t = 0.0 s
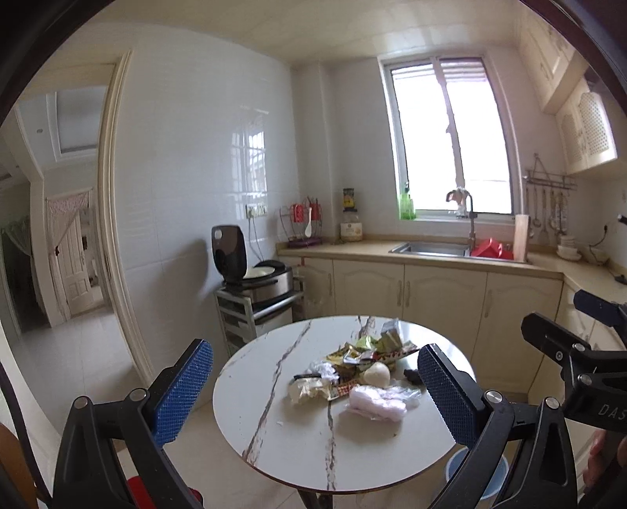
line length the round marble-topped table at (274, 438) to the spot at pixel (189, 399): 31.9 cm.
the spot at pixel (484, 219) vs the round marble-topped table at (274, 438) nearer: The round marble-topped table at (274, 438).
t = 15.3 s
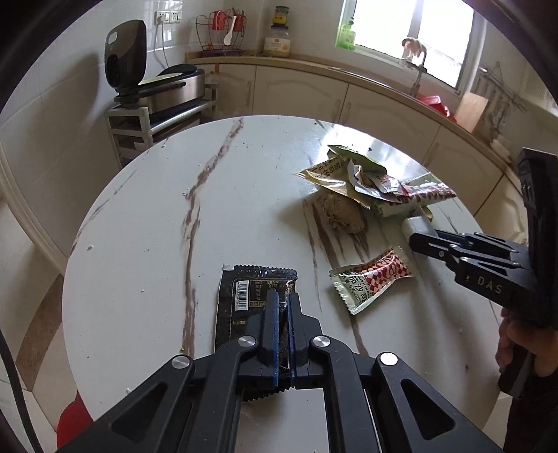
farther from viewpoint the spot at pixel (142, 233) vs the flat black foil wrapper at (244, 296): The spot at pixel (142, 233).
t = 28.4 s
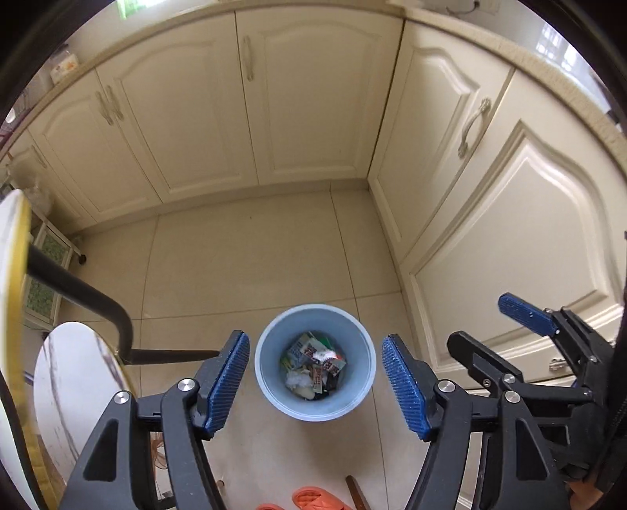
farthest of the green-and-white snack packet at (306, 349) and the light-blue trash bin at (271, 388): The green-and-white snack packet.
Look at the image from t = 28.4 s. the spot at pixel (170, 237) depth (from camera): 84.9 cm.
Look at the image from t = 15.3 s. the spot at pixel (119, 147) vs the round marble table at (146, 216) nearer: The round marble table at (146, 216).
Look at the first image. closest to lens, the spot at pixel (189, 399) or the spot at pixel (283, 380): The spot at pixel (189, 399).
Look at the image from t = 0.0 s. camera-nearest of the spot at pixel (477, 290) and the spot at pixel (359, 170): The spot at pixel (477, 290).
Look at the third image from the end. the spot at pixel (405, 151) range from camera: 155.2 cm.
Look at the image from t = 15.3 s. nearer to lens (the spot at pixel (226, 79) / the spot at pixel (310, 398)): The spot at pixel (310, 398).
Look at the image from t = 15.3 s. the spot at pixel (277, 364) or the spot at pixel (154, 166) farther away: The spot at pixel (154, 166).
